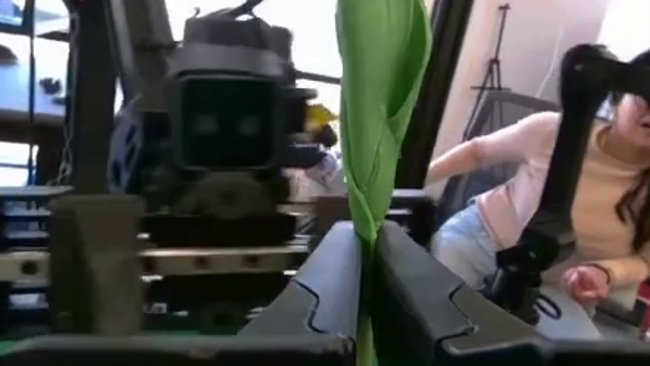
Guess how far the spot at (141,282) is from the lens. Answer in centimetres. About 16.0cm.
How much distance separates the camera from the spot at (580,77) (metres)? 0.629m.
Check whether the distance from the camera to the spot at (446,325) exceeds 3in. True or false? false
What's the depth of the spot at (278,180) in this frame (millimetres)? The depth is 196mm.
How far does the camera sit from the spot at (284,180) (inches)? 7.7in from the camera.
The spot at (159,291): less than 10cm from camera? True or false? false
